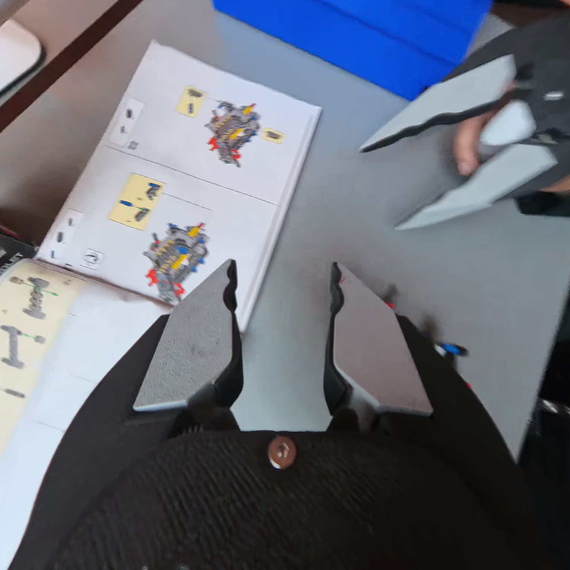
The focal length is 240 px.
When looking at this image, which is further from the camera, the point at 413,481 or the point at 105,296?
the point at 105,296

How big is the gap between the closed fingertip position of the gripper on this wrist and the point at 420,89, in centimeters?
28.3

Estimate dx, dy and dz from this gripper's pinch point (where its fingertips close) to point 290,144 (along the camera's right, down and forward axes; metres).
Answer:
(0.006, -0.137, 0.105)

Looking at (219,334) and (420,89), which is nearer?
(219,334)

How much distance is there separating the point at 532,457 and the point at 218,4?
0.638 m

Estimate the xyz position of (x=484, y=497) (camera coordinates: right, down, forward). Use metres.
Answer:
(0.039, 0.042, 0.047)

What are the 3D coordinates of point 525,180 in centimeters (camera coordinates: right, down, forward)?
(16.7, -7.3, 16.6)

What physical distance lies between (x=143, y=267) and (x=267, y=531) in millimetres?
223

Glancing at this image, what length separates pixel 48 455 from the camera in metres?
0.183

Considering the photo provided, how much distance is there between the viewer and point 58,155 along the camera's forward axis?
0.232 m

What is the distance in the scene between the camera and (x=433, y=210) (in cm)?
18.6

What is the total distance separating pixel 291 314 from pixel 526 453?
33.2 centimetres

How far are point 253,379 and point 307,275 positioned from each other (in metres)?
0.109

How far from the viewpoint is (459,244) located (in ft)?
0.850

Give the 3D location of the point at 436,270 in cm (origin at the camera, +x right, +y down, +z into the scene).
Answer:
(15.9, -1.5, 25.0)

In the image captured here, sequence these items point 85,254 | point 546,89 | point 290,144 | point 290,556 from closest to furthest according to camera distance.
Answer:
point 290,556
point 546,89
point 85,254
point 290,144

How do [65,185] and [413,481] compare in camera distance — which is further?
[65,185]

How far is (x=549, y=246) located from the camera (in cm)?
27.0

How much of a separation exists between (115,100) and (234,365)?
322 millimetres

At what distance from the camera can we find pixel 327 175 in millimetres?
259

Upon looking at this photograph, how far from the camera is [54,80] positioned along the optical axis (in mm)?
247

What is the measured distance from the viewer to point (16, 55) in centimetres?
24.3

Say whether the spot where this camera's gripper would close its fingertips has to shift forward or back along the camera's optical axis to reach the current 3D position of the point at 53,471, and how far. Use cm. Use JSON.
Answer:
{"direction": "back", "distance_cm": 10.2}

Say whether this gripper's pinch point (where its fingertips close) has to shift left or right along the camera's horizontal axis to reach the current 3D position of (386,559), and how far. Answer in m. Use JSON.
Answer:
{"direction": "right", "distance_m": 0.016}

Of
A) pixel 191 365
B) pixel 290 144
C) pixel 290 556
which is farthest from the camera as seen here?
pixel 290 144

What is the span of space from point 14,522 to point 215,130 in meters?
0.365

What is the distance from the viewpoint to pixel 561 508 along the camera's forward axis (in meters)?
0.249
